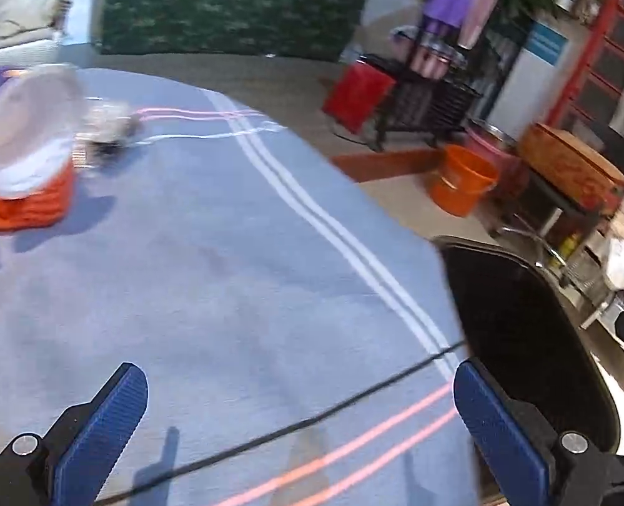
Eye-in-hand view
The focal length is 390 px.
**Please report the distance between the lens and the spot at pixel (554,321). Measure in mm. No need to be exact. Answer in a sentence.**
The z-distance from the camera to the spot at pixel (554,321) is 390 millimetres.

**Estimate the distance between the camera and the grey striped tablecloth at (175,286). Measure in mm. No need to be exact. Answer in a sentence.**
Along the camera's viewing axis, the grey striped tablecloth at (175,286) is 205 millimetres out.

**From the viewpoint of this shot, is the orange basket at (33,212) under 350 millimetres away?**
Yes

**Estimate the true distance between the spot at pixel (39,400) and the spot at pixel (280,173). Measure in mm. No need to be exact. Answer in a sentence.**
The Euclidean distance from the spot at pixel (39,400) to the spot at pixel (280,173) measures 258 millimetres.

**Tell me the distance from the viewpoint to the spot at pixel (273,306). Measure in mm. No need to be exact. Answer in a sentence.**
Along the camera's viewing axis, the spot at pixel (273,306) is 212 millimetres out.

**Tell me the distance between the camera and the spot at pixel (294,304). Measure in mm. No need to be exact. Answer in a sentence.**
The depth of the spot at pixel (294,304) is 217 millimetres.

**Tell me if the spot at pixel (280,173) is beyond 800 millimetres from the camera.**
No

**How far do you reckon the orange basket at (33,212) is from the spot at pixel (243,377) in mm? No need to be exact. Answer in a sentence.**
distance from the orange basket at (33,212) to the spot at pixel (243,377) is roughly 172 millimetres

